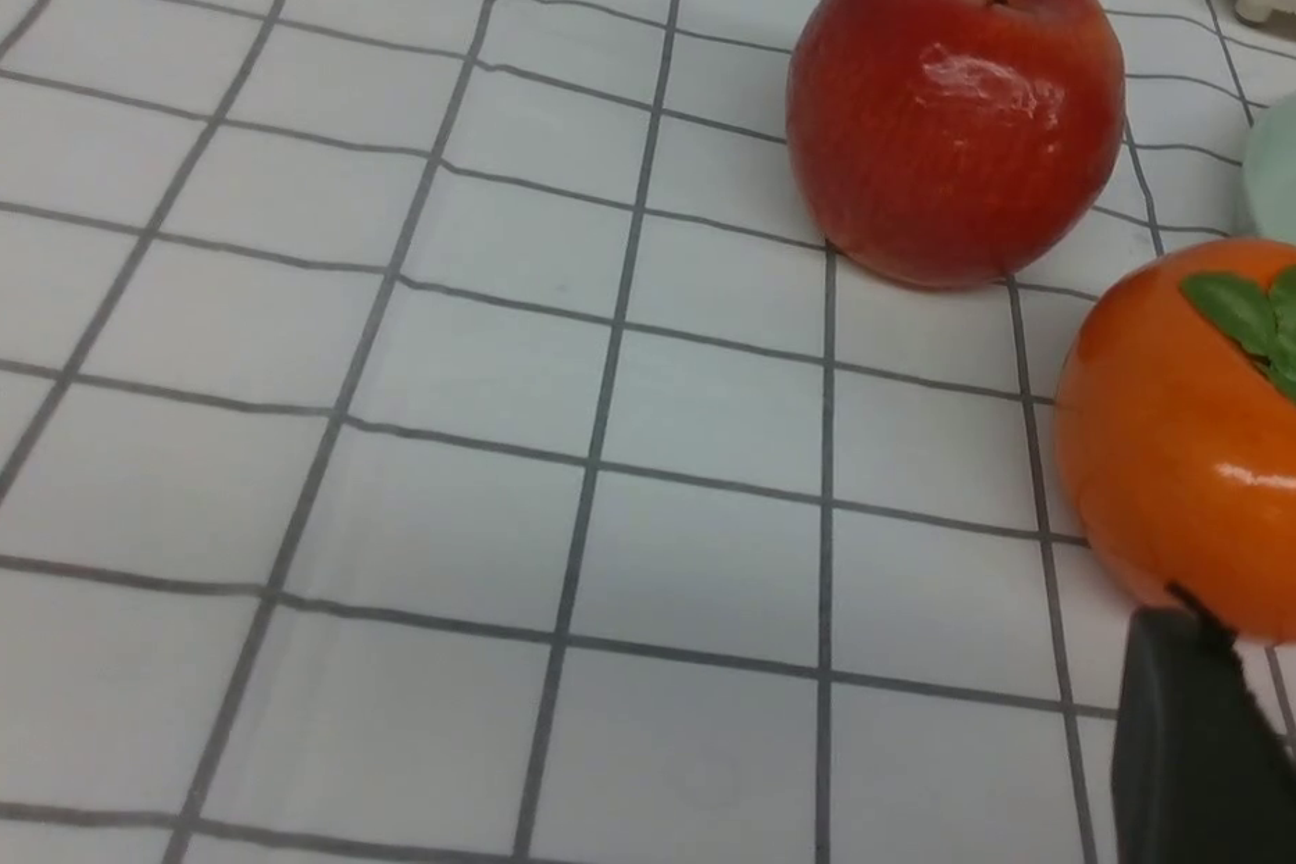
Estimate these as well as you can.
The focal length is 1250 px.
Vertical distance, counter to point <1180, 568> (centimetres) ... 2.8
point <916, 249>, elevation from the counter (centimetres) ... 2.2
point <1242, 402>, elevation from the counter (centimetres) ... 5.4
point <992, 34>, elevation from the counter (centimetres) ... 6.8
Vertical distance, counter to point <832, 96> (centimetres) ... 4.5
